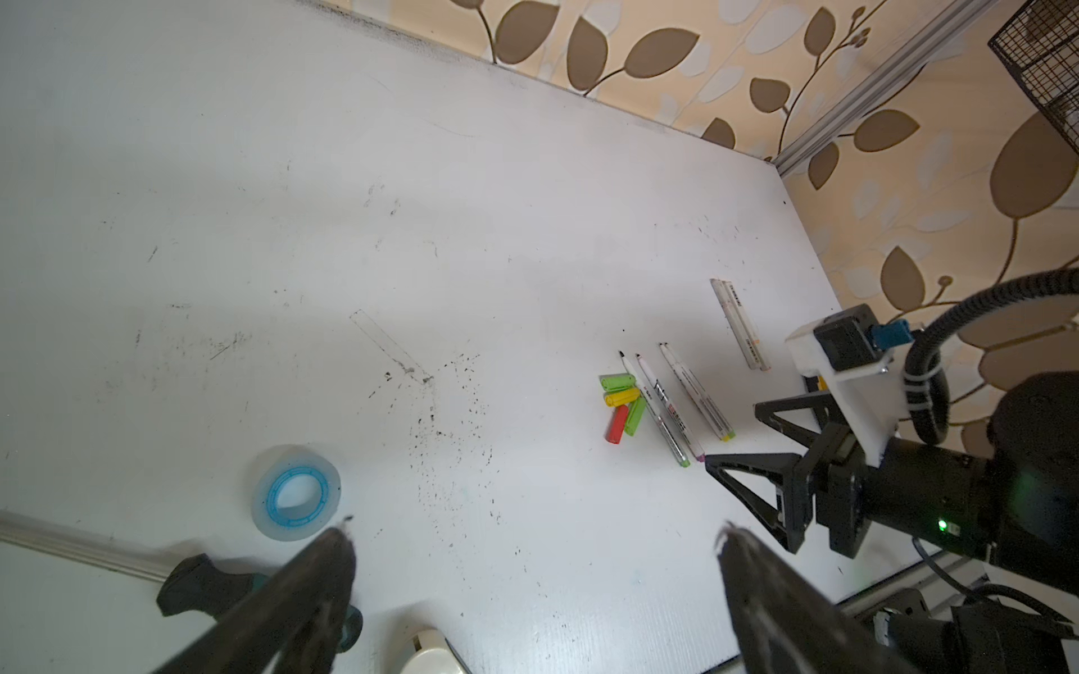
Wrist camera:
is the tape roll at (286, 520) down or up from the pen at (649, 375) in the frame down
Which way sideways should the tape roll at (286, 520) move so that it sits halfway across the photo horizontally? right
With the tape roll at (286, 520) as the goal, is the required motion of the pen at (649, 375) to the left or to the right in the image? left
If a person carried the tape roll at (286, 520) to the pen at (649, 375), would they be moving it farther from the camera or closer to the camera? farther
